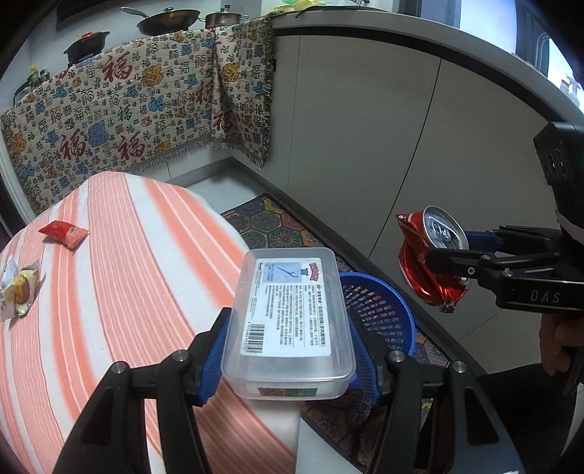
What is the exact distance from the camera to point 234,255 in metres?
0.216

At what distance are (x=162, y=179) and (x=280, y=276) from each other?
1.085 m

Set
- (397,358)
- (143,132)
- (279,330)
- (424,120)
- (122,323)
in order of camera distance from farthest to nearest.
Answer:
(143,132)
(424,120)
(122,323)
(279,330)
(397,358)

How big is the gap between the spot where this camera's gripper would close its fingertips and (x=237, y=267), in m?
0.093

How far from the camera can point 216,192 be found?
1044 mm

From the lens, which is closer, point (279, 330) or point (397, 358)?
point (397, 358)

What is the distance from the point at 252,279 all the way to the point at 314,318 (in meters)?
0.043

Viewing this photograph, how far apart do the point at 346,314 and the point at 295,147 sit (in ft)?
2.418

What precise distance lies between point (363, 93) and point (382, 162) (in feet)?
0.624

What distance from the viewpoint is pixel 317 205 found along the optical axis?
0.812m

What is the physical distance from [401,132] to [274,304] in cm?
51.7

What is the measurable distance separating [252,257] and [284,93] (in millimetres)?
716

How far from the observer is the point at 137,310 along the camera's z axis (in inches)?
6.51

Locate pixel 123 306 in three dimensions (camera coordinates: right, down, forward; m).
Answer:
(-0.158, 0.053, 0.165)

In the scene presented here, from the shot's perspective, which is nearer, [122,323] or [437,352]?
[122,323]

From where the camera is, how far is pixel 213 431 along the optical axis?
0.372 ft

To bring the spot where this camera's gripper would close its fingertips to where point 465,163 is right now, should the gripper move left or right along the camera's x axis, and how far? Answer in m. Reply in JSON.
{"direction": "right", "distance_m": 0.375}

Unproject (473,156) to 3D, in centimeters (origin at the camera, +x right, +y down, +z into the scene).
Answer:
(38.4, -19.8, 32.3)

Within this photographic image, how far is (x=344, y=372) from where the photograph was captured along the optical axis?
8.4 cm

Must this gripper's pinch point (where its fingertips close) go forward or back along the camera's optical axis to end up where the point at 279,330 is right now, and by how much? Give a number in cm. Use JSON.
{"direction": "back", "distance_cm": 3.0}

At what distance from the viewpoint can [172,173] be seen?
0.951m

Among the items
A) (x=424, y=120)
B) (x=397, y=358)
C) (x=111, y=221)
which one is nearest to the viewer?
(x=397, y=358)

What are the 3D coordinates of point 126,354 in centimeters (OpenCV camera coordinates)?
(-13.8, 8.8, 13.7)

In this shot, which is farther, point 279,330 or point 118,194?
point 118,194

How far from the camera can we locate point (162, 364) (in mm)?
66

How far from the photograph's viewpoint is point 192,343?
0.084 metres

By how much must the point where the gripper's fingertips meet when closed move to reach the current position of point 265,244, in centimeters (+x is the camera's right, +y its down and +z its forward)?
(-9.5, -5.8, 73.3)
